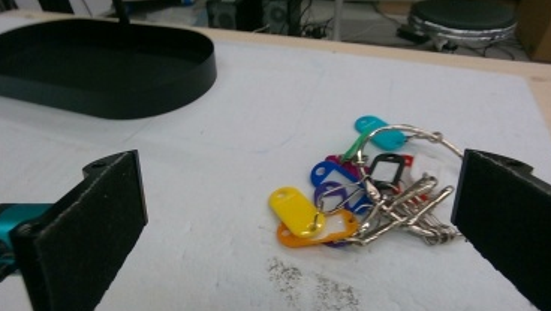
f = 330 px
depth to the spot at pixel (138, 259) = 18.8 cm.
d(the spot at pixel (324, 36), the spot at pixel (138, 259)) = 202.5 cm.
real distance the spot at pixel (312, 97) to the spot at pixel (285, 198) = 13.6 cm.
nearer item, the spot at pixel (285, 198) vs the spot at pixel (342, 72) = The spot at pixel (285, 198).
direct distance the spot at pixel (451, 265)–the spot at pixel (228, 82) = 25.8 cm.
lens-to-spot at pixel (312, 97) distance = 31.7 cm.
